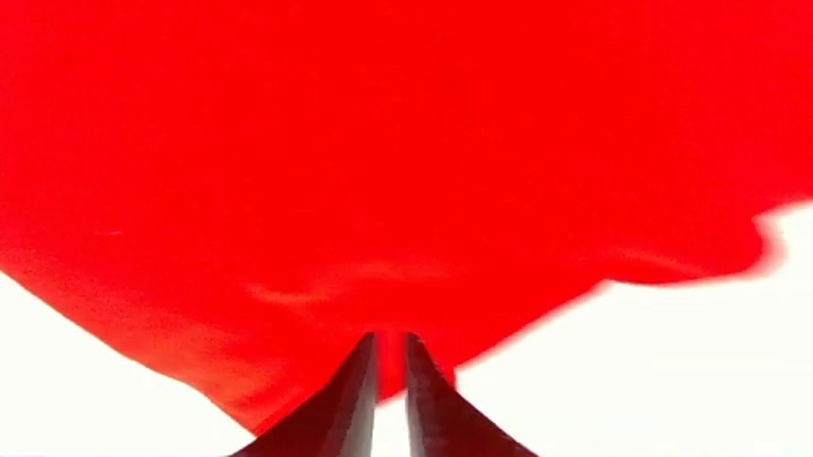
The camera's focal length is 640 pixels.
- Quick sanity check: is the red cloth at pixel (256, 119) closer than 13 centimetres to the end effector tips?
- yep
